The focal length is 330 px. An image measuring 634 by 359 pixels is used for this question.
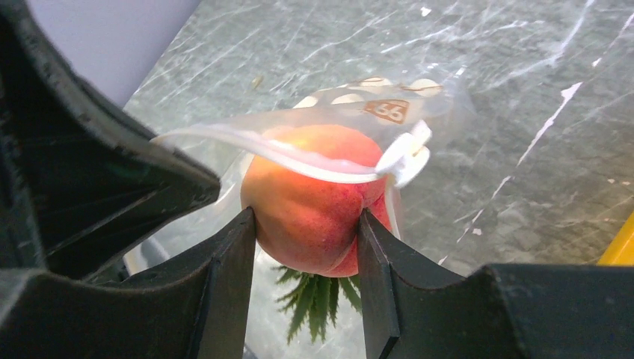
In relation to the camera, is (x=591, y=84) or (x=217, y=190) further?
(x=591, y=84)

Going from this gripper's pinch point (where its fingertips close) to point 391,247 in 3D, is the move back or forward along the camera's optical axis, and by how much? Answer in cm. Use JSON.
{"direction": "back", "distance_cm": 5.2}

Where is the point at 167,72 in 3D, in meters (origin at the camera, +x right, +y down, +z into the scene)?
(-0.240, -0.164, 0.500)

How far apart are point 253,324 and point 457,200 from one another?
0.26 m

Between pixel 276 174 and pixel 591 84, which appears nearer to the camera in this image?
pixel 276 174

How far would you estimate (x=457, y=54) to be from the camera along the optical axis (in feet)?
1.17

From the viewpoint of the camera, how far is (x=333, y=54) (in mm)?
409

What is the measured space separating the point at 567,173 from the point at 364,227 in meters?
0.28

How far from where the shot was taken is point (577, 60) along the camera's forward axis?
31.7cm

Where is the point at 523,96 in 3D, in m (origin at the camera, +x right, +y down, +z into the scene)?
(0.204, -0.083, 0.326)

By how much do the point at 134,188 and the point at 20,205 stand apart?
0.04m

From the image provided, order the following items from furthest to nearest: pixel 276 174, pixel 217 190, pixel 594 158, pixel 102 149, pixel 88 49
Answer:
1. pixel 88 49
2. pixel 594 158
3. pixel 217 190
4. pixel 276 174
5. pixel 102 149

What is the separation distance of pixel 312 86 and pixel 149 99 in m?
0.27

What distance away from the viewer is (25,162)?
0.290ft

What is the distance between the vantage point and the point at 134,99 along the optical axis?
0.51m

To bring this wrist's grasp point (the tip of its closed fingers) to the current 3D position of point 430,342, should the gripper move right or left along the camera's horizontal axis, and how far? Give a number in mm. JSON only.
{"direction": "right", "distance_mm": 24}

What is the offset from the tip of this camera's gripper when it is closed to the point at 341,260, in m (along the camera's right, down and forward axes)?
(0.014, 0.017, -0.008)

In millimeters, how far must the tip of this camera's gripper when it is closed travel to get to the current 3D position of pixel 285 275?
226

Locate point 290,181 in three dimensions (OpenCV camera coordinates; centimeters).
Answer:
(-1.3, 0.1, 13.3)

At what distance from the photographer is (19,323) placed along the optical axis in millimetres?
33

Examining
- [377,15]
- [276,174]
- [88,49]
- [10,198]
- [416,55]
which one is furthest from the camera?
[88,49]

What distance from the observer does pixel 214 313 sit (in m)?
0.08

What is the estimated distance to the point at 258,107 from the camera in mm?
429

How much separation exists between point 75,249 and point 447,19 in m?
0.40

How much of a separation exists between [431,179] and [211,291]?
29.7 centimetres

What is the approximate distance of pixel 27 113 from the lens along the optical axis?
3.28 inches
